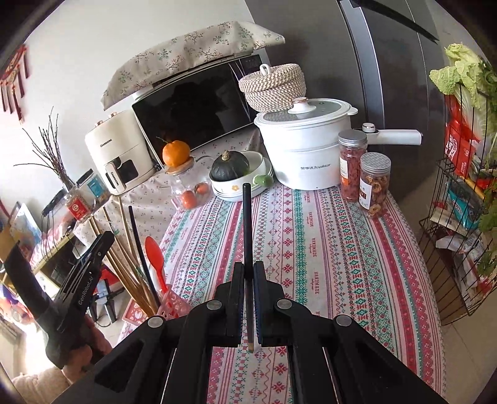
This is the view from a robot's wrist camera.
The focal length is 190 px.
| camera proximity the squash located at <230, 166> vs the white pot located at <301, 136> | the white pot |
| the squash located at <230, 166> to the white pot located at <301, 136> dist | 18.9 centimetres |
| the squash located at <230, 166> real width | 9.5 centimetres |
